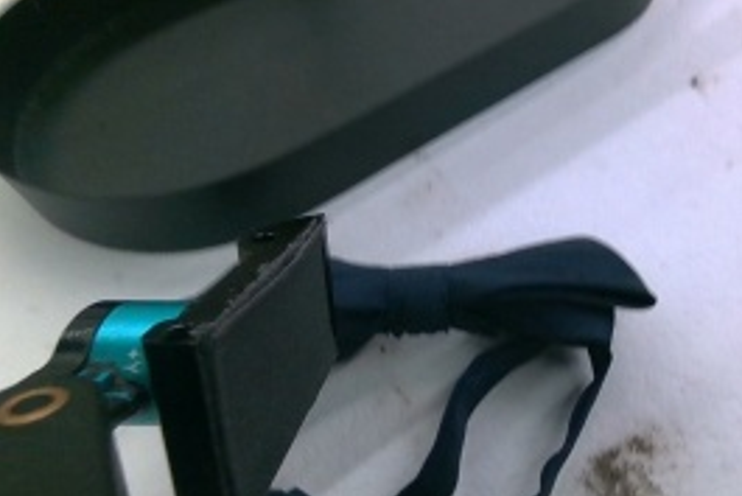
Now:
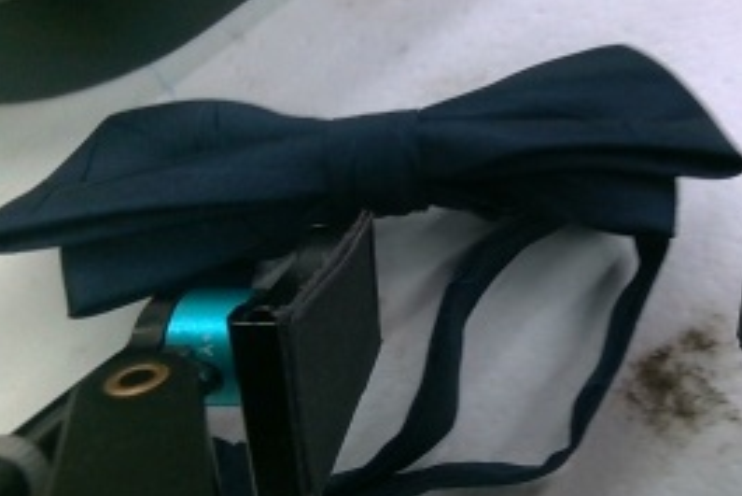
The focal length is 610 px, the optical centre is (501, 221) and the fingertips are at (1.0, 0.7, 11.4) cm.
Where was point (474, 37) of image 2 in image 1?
[488, 229]
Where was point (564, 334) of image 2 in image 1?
[539, 435]
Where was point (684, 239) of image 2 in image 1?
[630, 369]
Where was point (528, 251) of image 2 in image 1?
[517, 372]
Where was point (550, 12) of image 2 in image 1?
[541, 216]
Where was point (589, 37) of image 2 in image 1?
[567, 232]
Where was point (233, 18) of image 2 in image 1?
[327, 208]
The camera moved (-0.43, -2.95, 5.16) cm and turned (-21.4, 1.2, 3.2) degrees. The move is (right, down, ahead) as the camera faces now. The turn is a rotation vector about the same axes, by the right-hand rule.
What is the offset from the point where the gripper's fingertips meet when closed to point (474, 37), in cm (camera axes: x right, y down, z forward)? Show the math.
In image 1: (488, 229)
Lens distortion: small
Corrected for the turn = (488, 229) rotated by (21.4, -1.2, -3.2) degrees = (468, -8)
Shift in y = -8 − 37 = -45 px
Pixels from centre = -8 − 221 = -229 px
Depth = (focal length × move down − pixels from centre × move ahead) ÷ shift = (610 × (-2.95) − (-229) × 5.16) ÷ (-45) = (-1799.5 − (-1181.64)) ÷ (-45) = -617.86 ÷ (-45) = 13.7 cm
Right of the camera = (x − centre x) × depth ÷ focal length = (474 − 501) × 13.7 ÷ 610 = -0.6 cm
Down from the camera = (y − centre y) × depth ÷ focal length = (37 − 221) × 13.7 ÷ 610 = -4.1 cm
Offset = (right, down, depth) − fingertips = (-0.6, -4.1, 13.7) − (1.0, 0.7, 11.4) = (-1.6, -4.8, 2.3) cm
Between the fingers? no
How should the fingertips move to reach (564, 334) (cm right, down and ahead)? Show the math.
In image 1: (539, 435)
Lens distortion: small
Corrected for the turn = (539, 435) rotated by (21.4, -1.2, -3.2) degrees = (529, 197)
Shift in y = 197 − 334 = -137 px
Pixels from centre = 197 − 221 = -24 px
Depth = (focal length × move down − pixels from centre × move ahead) ÷ shift = (610 × (-2.95) − (-24) × 5.16) ÷ (-137) = (-1799.5 − (-123.84)) ÷ (-137) = -1675.66 ÷ (-137) = 12.2 cm
Right of the camera = (x − centre x) × depth ÷ focal length = (564 − 501) × 12.2 ÷ 610 = 1.3 cm
Down from the camera = (y − centre y) × depth ÷ focal length = (334 − 221) × 12.2 ÷ 610 = 2.3 cm
Offset = (right, down, depth) − fingertips = (1.3, 2.3, 12.2) − (1.0, 0.7, 11.4) = (0.3, 1.6, 0.8) cm
Between the fingers? maybe
